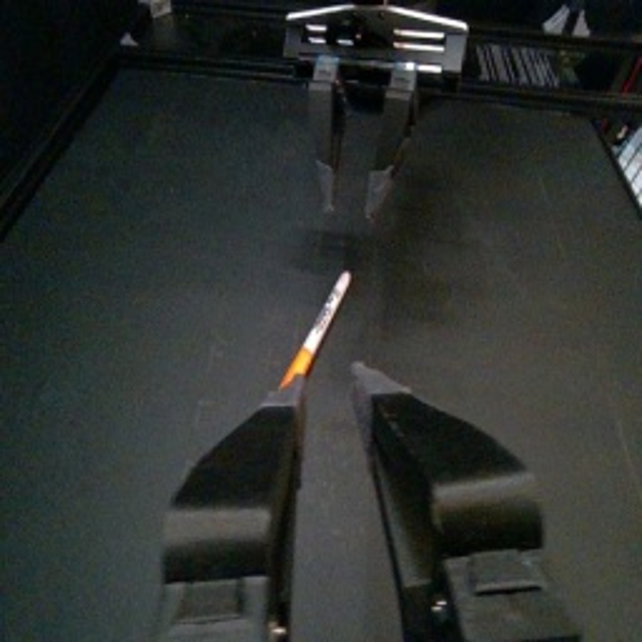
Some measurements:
| nearer item, point x=623, y=540 vs point x=357, y=179 | point x=623, y=540 |
| line length point x=610, y=131 to point x=500, y=264 | 321 millimeters |
| depth of point x=500, y=264 | 416 millimeters |
| Euclidean point x=309, y=603–point x=623, y=540 | 232 millimeters |
